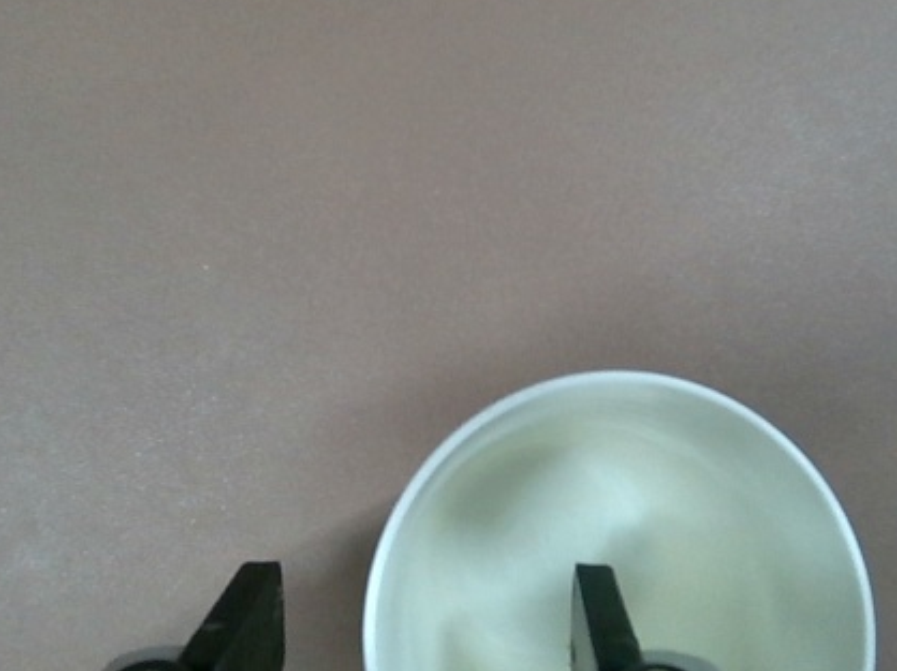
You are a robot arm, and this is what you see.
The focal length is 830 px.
Q1. What is the Euclidean distance from the gripper fingertips to the cup? Tell me briefly.
A1. About 6.3 centimeters straight-line.

